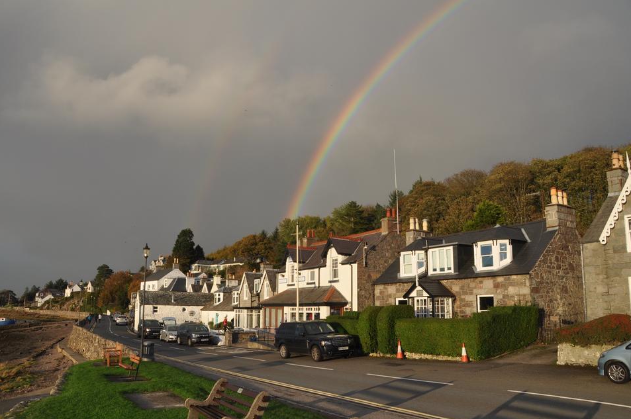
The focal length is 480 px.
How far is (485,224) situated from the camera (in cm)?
5288

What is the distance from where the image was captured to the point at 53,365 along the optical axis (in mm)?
38301

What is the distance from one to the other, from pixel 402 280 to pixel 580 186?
98.3ft

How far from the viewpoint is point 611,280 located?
27.1 meters

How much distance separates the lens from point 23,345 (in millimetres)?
61940

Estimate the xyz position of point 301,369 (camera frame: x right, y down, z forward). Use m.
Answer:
(-0.65, 7.48, 22.17)

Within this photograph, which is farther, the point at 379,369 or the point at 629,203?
the point at 629,203

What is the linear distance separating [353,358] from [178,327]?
85.0ft

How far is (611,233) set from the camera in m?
27.4

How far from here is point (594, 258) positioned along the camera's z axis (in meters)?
28.0

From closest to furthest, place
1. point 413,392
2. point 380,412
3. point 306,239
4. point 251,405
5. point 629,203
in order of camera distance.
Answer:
point 251,405 → point 380,412 → point 413,392 → point 629,203 → point 306,239

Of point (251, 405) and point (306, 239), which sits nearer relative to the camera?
point (251, 405)

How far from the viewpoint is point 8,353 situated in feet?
175

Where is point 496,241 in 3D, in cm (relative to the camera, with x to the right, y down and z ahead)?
(1160, 209, 3086)

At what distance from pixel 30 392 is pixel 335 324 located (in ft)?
58.1

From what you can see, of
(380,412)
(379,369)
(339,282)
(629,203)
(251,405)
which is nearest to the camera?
(251,405)

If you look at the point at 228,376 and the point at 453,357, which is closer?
the point at 228,376

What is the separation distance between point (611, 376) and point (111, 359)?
21288mm

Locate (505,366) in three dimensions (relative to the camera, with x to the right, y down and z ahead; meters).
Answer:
(8.33, 6.89, 21.05)

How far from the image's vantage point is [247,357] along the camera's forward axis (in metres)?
29.6

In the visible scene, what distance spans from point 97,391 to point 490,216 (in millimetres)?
46848

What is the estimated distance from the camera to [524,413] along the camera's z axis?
11653mm

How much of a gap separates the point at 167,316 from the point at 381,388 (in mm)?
66550
